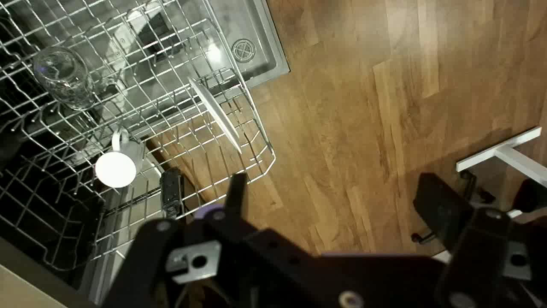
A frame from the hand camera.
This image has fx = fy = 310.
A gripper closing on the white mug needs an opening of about 7.3cm.
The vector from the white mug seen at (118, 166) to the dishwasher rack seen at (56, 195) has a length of 23.0cm.
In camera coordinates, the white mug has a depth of 67.4cm.
